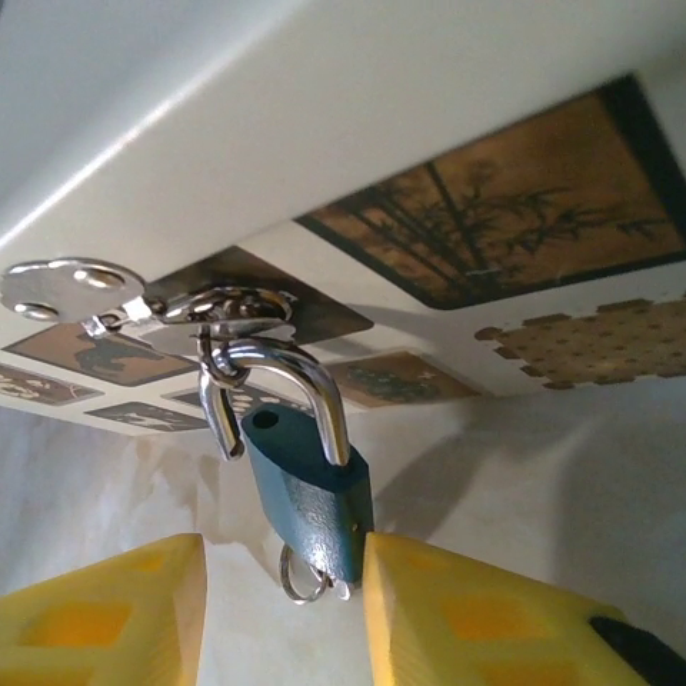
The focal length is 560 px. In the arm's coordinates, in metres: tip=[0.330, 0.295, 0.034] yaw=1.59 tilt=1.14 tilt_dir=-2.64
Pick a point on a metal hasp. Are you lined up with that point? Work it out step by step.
Metal hasp: at (105, 290)
Spot straight below the gripper: (310, 564)
Error right in the picture ≈ 0.010 m (as if seen from straight overhead; perspective puts the point's pixel left of the landing spot)
Error up in the picture ≈ 0.030 m
Picture right, in the arm's axes = (cos(yaw), sin(yaw)) = (cos(1.59), sin(1.59)) = (-0.019, 1.000)
Picture up, in the arm's axes = (-sin(yaw), cos(yaw)) = (-1.000, -0.019)
Move = error right * picture right + error up * picture up = 0.010 * (-0.019, 1.000) + 0.030 * (-1.000, -0.019) = (-0.030, 0.009) m
Goal = tip + move = (0.330, 0.295) + (-0.030, 0.009) = (0.300, 0.304) m
Distance to move = sqrt((-0.030)^2 + 0.009^2) = 0.031 m
Lined up (within 0.02 m)? 0.031 >= 0.02, so no
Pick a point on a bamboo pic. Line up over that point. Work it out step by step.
Bamboo pic: at (498, 215)
Spot straight below the gripper: (310, 564)
Error right in the picture ≈ 0.055 m
Error up in the picture ≈ 0.025 m
Picture right, in the arm's axes = (cos(yaw), sin(yaw)) = (cos(1.59), sin(1.59)) = (-0.019, 1.000)
Picture up, in the arm's axes = (-sin(yaw), cos(yaw)) = (-1.000, -0.019)
Move = error right * picture right + error up * picture up = 0.055 * (-0.019, 1.000) + 0.025 * (-1.000, -0.019) = (-0.026, 0.055) m
Goal = tip + move = (0.330, 0.295) + (-0.026, 0.055) = (0.304, 0.350) m
Distance to move = sqrt((-0.026)^2 + 0.055^2) = 0.061 m
Lined up already (within 0.02 m)? 0.061 >= 0.02, so no
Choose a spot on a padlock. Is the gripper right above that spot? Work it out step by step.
Padlock: at (305, 493)
Spot straight below the gripper: (310, 564)
Error right in the picture ≈ 0.009 m
Error up in the picture ≈ 0.009 m
Picture right, in the arm's axes = (cos(yaw), sin(yaw)) = (cos(1.59), sin(1.59)) = (-0.019, 1.000)
Picture up, in the arm's axes = (-sin(yaw), cos(yaw)) = (-1.000, -0.019)
Move = error right * picture right + error up * picture up = 0.009 * (-0.019, 1.000) + 0.009 * (-1.000, -0.019) = (-0.009, 0.009) m
Goal = tip + move = (0.330, 0.295) + (-0.009, 0.009) = (0.321, 0.304) m
Distance to move = sqrt((-0.009)^2 + 0.009^2) = 0.013 m
Lined up (within 0.02 m)? 0.013 < 0.02, so yes
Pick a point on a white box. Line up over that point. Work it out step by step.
White box: at (183, 115)
Spot straight below the gripper: (310, 564)
Error right in the picture ≈ 0.042 m (as if seen from straight overhead; perspective puts the point's pixel left of the landing spot)
Error up in the picture ≈ 0.026 m
Picture right, in the arm's axes = (cos(yaw), sin(yaw)) = (cos(1.59), sin(1.59)) = (-0.019, 1.000)
Picture up, in the arm's axes = (-sin(yaw), cos(yaw)) = (-1.000, -0.019)
Move = error right * picture right + error up * picture up = 0.042 * (-0.019, 1.000) + 0.026 * (-1.000, -0.019) = (-0.027, 0.042) m
Goal = tip + move = (0.330, 0.295) + (-0.027, 0.042) = (0.303, 0.337) m
Distance to move = sqrt((-0.027)^2 + 0.042^2) = 0.050 m
Lined up already (within 0.02 m)? 0.050 >= 0.02, so no
